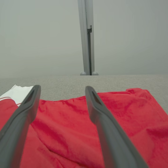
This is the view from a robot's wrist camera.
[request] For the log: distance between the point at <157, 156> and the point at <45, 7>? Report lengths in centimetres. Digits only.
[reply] 69.0
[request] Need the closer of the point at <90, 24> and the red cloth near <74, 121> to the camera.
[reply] red cloth near <74, 121>
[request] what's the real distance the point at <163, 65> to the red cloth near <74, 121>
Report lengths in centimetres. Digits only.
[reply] 62.3
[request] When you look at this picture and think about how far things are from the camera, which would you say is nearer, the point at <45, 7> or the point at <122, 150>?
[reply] point at <122, 150>
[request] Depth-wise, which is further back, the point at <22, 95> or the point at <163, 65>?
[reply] point at <163, 65>
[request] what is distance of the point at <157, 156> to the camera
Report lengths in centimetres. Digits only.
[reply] 16.7
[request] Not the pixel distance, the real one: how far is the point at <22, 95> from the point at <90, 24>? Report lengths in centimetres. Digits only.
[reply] 48.2
